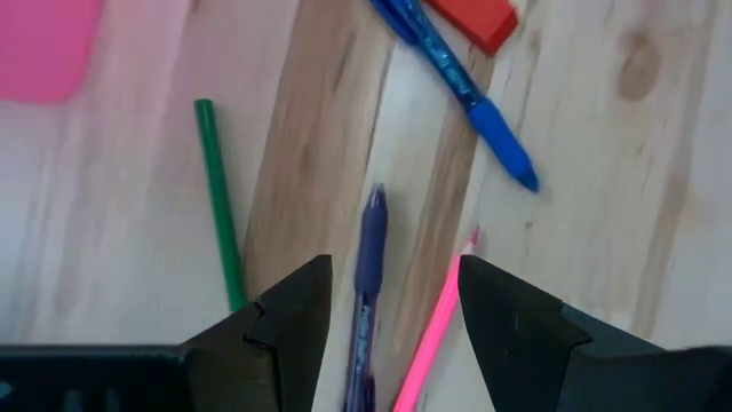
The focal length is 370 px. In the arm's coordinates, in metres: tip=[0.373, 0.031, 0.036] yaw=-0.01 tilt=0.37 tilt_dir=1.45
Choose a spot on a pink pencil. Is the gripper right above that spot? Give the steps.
Pink pencil: pixel (440, 326)
Going straight down, the gripper lands at: (388, 256)
Error right in the picture ≈ 0.022 m
Error up in the picture ≈ -0.030 m
Picture right, in the arm's axes = (cos(yaw), sin(yaw)) = (cos(-0.01), sin(-0.01)) = (1.000, -0.010)
Picture up, in the arm's axes = (-sin(yaw), cos(yaw)) = (0.010, 1.000)
Move = error right · picture right + error up · picture up = 0.022 · (1.000, -0.010) + (-0.030) · (0.010, 1.000) = (0.022, -0.030) m
Goal = tip + move = (0.373, 0.031) + (0.022, -0.030) = (0.395, 0.001) m
Length of the move = √(0.022² + (-0.030)²) = 0.037 m
Lined up (within 0.02 m)? 0.037 ≥ 0.02, so no
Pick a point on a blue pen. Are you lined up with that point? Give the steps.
Blue pen: pixel (459, 85)
Going straight down, the gripper lands at: (388, 256)
Error right in the picture ≈ 0.029 m
Error up in the picture ≈ 0.072 m
Picture right, in the arm's axes = (cos(yaw), sin(yaw)) = (cos(-0.01), sin(-0.01)) = (1.000, -0.010)
Picture up, in the arm's axes = (-sin(yaw), cos(yaw)) = (0.010, 1.000)
Move = error right · picture right + error up · picture up = 0.029 · (1.000, -0.010) + 0.072 · (0.010, 1.000) = (0.030, 0.072) m
Goal = tip + move = (0.373, 0.031) + (0.030, 0.072) = (0.403, 0.103) m
Length of the move = √(0.030² + 0.072²) = 0.078 m
Lined up (within 0.02 m)? 0.078 ≥ 0.02, so no
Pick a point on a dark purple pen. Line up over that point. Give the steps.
Dark purple pen: pixel (366, 291)
Going straight down, the gripper lands at: (388, 256)
Error right in the picture ≈ -0.009 m
Error up in the picture ≈ -0.014 m
Picture right, in the arm's axes = (cos(yaw), sin(yaw)) = (cos(-0.01), sin(-0.01)) = (1.000, -0.010)
Picture up, in the arm's axes = (-sin(yaw), cos(yaw)) = (0.010, 1.000)
Move = error right · picture right + error up · picture up = -0.009 · (1.000, -0.010) + (-0.014) · (0.010, 1.000) = (-0.009, -0.014) m
Goal = tip + move = (0.373, 0.031) + (-0.009, -0.014) = (0.364, 0.017) m
Length of the move = √((-0.009)² + (-0.014)²) = 0.017 m
Lined up before moving (within 0.02 m)? 0.017 < 0.02, so yes
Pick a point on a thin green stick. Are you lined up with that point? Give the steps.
Thin green stick: pixel (217, 200)
Going straight down, the gripper lands at: (388, 256)
Error right in the picture ≈ -0.071 m
Error up in the picture ≈ 0.024 m
Picture right, in the arm's axes = (cos(yaw), sin(yaw)) = (cos(-0.01), sin(-0.01)) = (1.000, -0.010)
Picture up, in the arm's axes = (-sin(yaw), cos(yaw)) = (0.010, 1.000)
Move = error right · picture right + error up · picture up = -0.071 · (1.000, -0.010) + 0.024 · (0.010, 1.000) = (-0.071, 0.025) m
Goal = tip + move = (0.373, 0.031) + (-0.071, 0.025) = (0.302, 0.056) m
Length of the move = √((-0.071)² + 0.025²) = 0.075 m
Lined up (within 0.02 m)? 0.075 ≥ 0.02, so no
